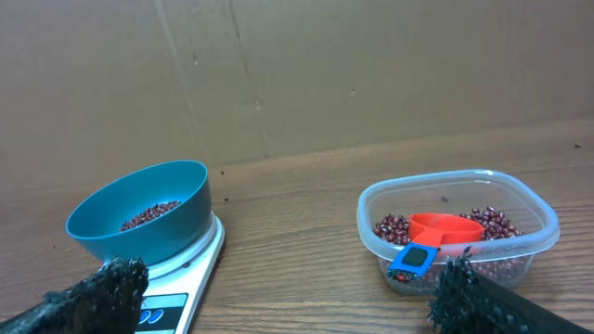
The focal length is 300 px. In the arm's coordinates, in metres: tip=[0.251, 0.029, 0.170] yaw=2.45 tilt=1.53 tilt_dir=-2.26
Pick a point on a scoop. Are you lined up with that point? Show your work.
Scoop: pixel (436, 228)
Going straight down, the gripper lands: below the picture
Offset right in the picture ≈ 0.108 m
Offset up in the picture ≈ 0.152 m
Picture right, in the arm's axes = (cos(yaw), sin(yaw)) = (cos(2.45), sin(2.45)) = (-0.770, 0.638)
Picture up, in the arm's axes = (-sin(yaw), cos(yaw)) = (-0.638, -0.770)
Move = offset right × picture right + offset up × picture up = 0.108 × (-0.770, 0.638) + 0.152 × (-0.638, -0.770) = (-0.180, -0.048) m
New position = tip + move = (0.251, 0.029) + (-0.180, -0.048) = (0.071, -0.019) m
Length of the move = √((-0.180)² + (-0.048)²) = 0.186 m
Lined up (within 0.02 m)? 0.186 ≥ 0.02, so no
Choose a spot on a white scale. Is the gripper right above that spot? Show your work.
White scale: pixel (180, 275)
Going straight down, the gripper lands: below the picture
Offset right in the picture ≈ -0.166 m
Offset up in the picture ≈ 0.178 m
Picture right, in the arm's axes = (cos(yaw), sin(yaw)) = (cos(2.45), sin(2.45)) = (-0.770, 0.638)
Picture up, in the arm's axes = (-sin(yaw), cos(yaw)) = (-0.638, -0.770)
Move = offset right × picture right + offset up × picture up = -0.166 × (-0.770, 0.638) + 0.178 × (-0.638, -0.770) = (0.014, -0.243) m
New position = tip + move = (0.251, 0.029) + (0.014, -0.243) = (0.265, -0.214) m
Length of the move = √(0.014² + (-0.243)²) = 0.243 m
Lined up (within 0.02 m)? 0.243 ≥ 0.02, so no
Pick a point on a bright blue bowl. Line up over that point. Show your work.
Bright blue bowl: pixel (172, 181)
Going straight down, the gripper lands: below the picture
Offset right in the picture ≈ -0.209 m
Offset up in the picture ≈ 0.319 m
Picture right, in the arm's axes = (cos(yaw), sin(yaw)) = (cos(2.45), sin(2.45)) = (-0.770, 0.638)
Picture up, in the arm's axes = (-sin(yaw), cos(yaw)) = (-0.638, -0.770)
Move = offset right × picture right + offset up × picture up = -0.209 × (-0.770, 0.638) + 0.319 × (-0.638, -0.770) = (-0.043, -0.379) m
New position = tip + move = (0.251, 0.029) + (-0.043, -0.379) = (0.208, -0.350) m
Length of the move = √((-0.043)² + (-0.379)²) = 0.381 m
Lined up to begin with (within 0.02 m)? 0.381 ≥ 0.02, so no
